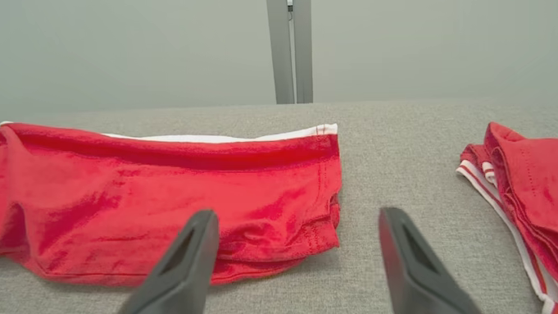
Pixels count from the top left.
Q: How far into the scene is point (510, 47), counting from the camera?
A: 73.3 centimeters.
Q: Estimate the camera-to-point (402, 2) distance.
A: 71.4 centimeters.
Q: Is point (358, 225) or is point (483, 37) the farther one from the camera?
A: Point (483, 37).
